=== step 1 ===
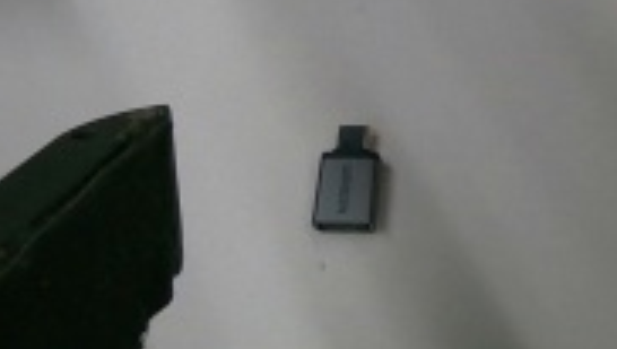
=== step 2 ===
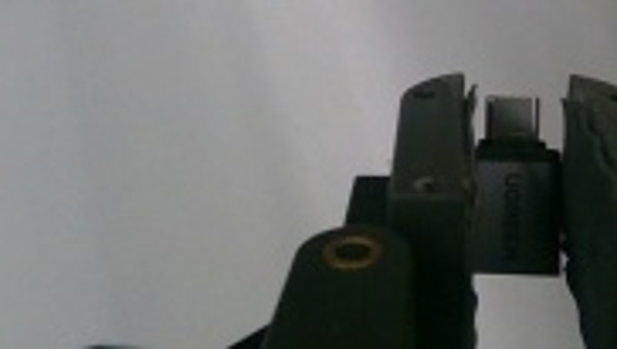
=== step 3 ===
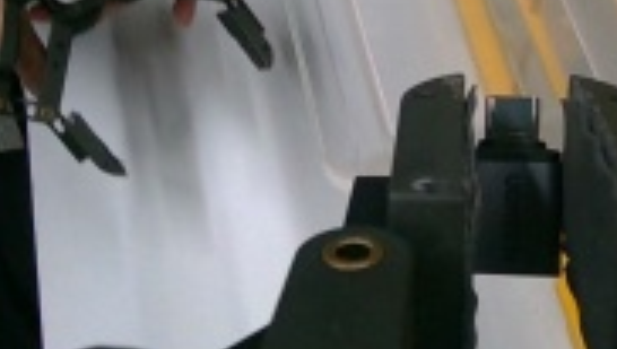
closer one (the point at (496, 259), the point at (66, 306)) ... The point at (496, 259).
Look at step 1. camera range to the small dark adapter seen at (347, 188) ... 17.8 cm.
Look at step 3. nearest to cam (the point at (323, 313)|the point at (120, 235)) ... The point at (323, 313).
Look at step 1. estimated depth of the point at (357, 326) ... 17.1 cm.
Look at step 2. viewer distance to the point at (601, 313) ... 7.6 cm.
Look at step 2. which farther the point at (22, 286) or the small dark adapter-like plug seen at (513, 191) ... The point at (22, 286).
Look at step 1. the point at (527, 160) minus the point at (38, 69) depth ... -4.1 cm.
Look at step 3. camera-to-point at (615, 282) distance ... 7.3 cm.
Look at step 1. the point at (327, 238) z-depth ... 18.1 cm.
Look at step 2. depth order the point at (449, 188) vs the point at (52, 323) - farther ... The point at (52, 323).
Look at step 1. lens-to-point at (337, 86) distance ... 19.8 cm.
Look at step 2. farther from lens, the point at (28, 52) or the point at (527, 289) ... The point at (28, 52).
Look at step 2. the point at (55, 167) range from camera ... 22.0 cm.
